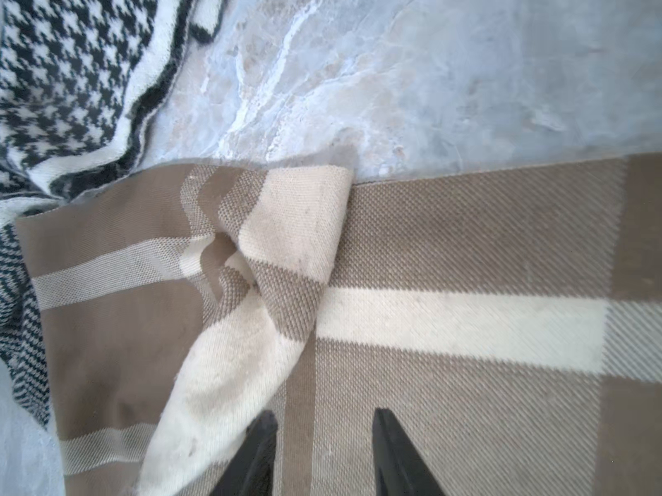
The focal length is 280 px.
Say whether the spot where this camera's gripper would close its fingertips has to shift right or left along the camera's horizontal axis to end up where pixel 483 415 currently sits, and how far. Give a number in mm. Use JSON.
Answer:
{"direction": "right", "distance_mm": 83}

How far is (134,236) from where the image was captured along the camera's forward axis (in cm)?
23.1

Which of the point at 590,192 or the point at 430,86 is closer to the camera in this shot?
the point at 590,192

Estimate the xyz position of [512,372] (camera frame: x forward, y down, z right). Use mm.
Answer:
(143, 60, 93)

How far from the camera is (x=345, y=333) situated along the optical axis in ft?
0.579

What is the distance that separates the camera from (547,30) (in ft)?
0.437

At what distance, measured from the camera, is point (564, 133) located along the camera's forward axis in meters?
0.132

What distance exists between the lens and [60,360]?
0.861 ft

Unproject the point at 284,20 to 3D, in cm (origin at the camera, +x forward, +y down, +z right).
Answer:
(18.3, -13.5, -3.0)

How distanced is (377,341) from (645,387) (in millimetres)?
120

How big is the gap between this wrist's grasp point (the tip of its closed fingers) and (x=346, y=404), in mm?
95

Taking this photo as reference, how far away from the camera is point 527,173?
0.137 m

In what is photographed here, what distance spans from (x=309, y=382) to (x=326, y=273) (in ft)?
0.253

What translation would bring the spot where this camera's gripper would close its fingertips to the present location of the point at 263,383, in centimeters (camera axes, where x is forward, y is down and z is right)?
(6.3, 1.8, -3.8)

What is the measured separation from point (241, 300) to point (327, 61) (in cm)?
14.5

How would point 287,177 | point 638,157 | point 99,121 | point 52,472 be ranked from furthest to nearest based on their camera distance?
point 52,472
point 99,121
point 287,177
point 638,157

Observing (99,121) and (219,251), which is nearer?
(219,251)

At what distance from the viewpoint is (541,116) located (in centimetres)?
13.5

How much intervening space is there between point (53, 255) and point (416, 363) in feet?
1.090

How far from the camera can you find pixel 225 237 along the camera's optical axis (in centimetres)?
19.3

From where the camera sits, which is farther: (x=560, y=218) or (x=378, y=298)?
(x=378, y=298)

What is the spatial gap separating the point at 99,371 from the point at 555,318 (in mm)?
357

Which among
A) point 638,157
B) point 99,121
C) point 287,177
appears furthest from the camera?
point 99,121

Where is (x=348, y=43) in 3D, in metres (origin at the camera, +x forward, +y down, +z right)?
(0.168, -0.111, 0.010)

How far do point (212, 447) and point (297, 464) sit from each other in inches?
2.80

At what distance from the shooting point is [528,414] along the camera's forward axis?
0.141 metres

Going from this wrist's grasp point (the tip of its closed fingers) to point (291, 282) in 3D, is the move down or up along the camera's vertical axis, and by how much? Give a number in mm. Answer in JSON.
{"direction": "up", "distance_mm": 36}
